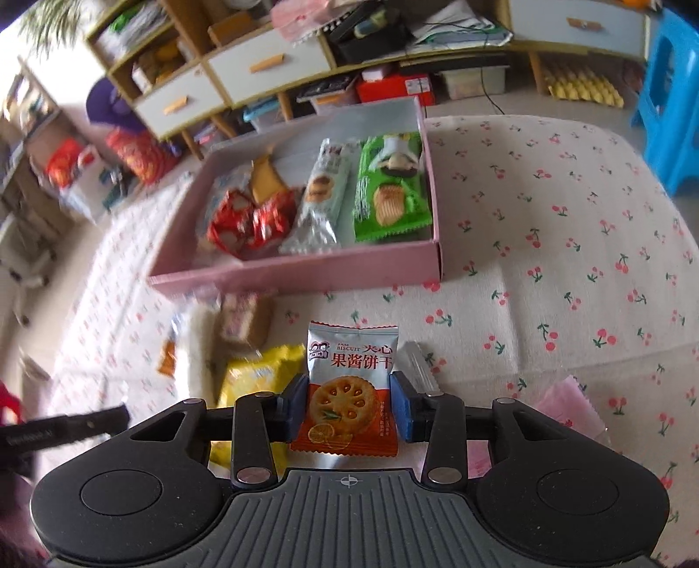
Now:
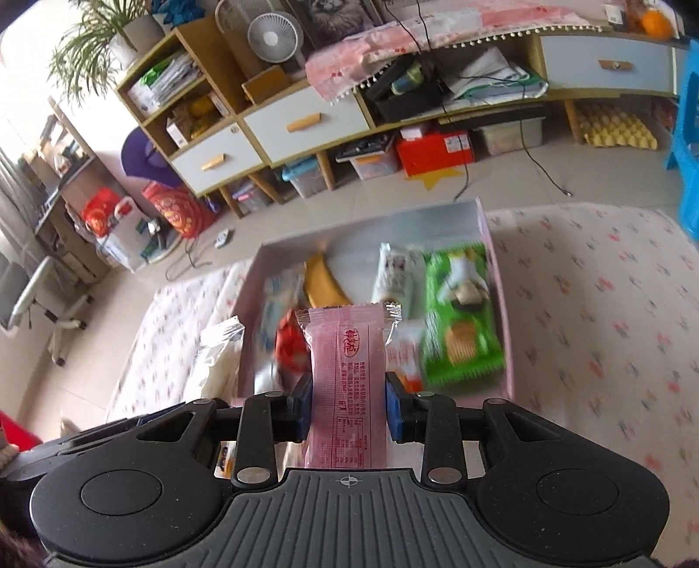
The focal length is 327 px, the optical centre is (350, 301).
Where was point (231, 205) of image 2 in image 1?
[192, 147]
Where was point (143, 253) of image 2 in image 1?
[104, 202]
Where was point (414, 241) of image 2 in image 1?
[354, 137]
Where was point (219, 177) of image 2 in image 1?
[181, 119]
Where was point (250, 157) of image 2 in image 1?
[212, 98]
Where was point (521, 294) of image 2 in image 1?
[456, 178]
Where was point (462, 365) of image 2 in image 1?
[390, 223]
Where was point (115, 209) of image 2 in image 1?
[79, 159]
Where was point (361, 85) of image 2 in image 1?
[324, 28]
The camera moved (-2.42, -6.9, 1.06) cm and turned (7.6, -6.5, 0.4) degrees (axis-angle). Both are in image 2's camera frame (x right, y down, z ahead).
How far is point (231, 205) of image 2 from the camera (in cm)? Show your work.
Match in image 1: (192, 147)
Lens distortion: too large to triangulate
Depth ≈ 124.8 cm
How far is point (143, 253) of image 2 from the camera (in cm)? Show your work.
Match in image 1: (104, 202)
Lens distortion: too large to triangulate
Depth ≈ 154.5 cm
